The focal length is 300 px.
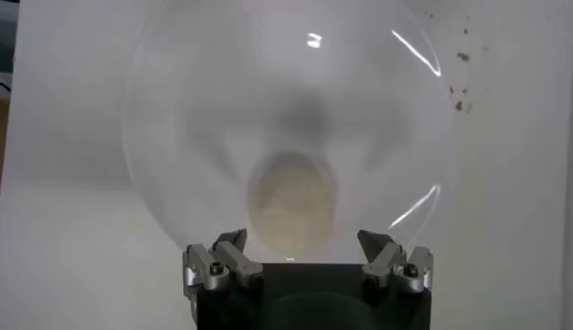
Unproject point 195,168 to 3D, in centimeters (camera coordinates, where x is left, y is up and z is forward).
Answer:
(8.9, 0.0, 27.9)

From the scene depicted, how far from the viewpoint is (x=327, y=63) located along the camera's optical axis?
299 millimetres

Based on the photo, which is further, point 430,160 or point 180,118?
point 430,160

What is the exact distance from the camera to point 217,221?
0.28 meters

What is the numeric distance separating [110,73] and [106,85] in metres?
0.01

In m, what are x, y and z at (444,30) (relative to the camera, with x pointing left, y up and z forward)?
(-0.170, 0.151, 0.323)

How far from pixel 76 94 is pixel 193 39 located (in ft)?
0.39

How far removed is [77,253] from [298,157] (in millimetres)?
222

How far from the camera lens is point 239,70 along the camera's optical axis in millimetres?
285

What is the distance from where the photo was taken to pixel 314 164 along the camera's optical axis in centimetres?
29.7

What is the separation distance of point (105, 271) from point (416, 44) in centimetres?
37.6

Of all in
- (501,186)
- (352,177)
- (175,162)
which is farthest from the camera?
(501,186)

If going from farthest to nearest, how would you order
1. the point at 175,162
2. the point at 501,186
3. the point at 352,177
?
the point at 501,186
the point at 352,177
the point at 175,162

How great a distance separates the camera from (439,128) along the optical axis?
31.4cm

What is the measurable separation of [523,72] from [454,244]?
212 mm

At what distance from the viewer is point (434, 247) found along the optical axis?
1.052 ft

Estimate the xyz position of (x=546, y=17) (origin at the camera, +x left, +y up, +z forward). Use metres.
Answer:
(-0.297, 0.174, 0.341)

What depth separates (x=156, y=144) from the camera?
26.8cm

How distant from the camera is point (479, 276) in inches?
12.99

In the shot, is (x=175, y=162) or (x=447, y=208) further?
(x=447, y=208)

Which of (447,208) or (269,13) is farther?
(447,208)

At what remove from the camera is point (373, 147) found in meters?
0.31

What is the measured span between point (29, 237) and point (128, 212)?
86 mm
